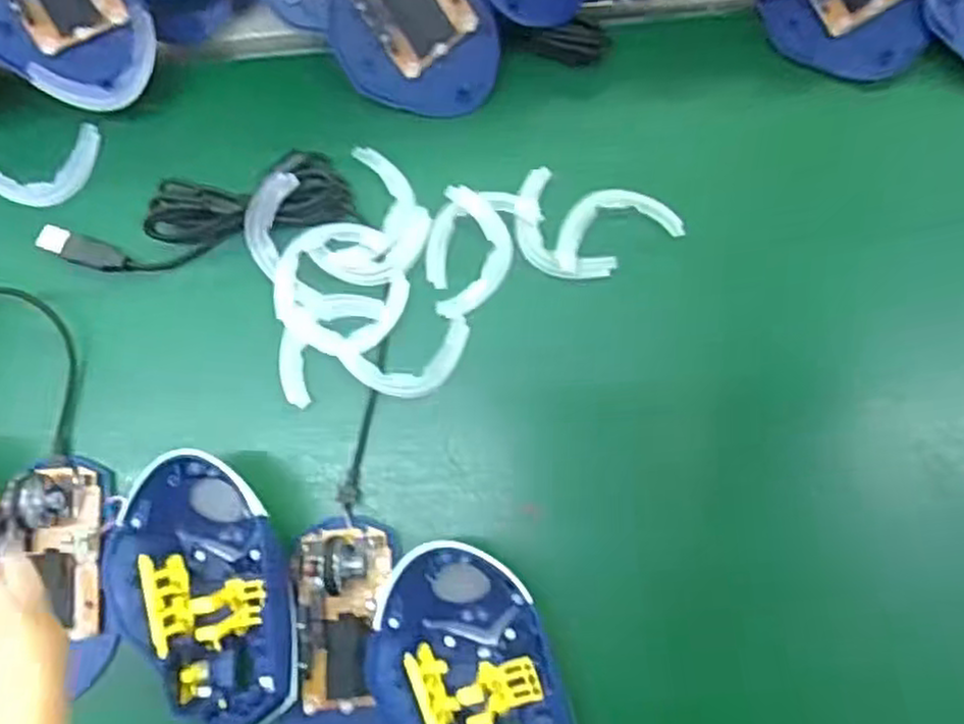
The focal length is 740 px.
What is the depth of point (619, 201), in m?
0.362
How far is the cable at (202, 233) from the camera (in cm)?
35.6
